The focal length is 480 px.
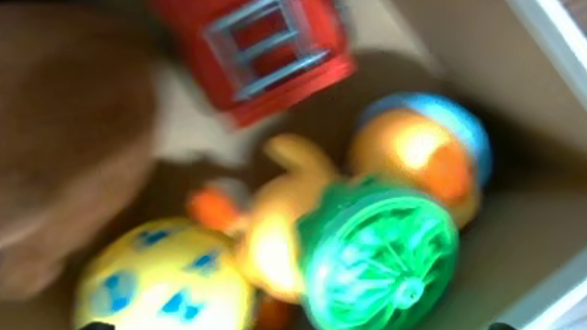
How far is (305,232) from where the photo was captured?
0.536ft

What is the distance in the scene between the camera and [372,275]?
154 mm

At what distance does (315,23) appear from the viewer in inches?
6.36

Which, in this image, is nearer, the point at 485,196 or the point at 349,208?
the point at 349,208

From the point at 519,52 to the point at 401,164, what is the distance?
0.055 meters

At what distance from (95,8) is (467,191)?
17.3 cm

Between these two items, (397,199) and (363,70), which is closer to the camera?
(397,199)

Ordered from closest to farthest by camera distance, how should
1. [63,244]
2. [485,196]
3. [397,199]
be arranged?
[397,199] → [63,244] → [485,196]

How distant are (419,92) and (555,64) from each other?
0.091 meters

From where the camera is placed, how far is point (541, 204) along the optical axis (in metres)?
0.174

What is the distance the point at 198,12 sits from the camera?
159mm

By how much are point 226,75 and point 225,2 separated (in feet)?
0.076

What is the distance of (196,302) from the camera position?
17.2cm

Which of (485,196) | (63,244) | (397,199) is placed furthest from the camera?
(485,196)

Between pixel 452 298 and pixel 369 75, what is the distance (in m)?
0.102

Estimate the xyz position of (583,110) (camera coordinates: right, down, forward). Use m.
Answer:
(0.079, -0.015, 0.131)

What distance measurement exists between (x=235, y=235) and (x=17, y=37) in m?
0.099

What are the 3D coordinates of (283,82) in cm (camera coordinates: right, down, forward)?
(-0.4, -2.8, 16.4)

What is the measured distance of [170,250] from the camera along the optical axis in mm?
177

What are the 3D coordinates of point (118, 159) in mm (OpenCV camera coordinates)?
(-60, -2, 166)

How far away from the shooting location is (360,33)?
0.215 meters

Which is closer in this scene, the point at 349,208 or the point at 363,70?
the point at 349,208

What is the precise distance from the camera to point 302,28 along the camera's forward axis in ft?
0.527
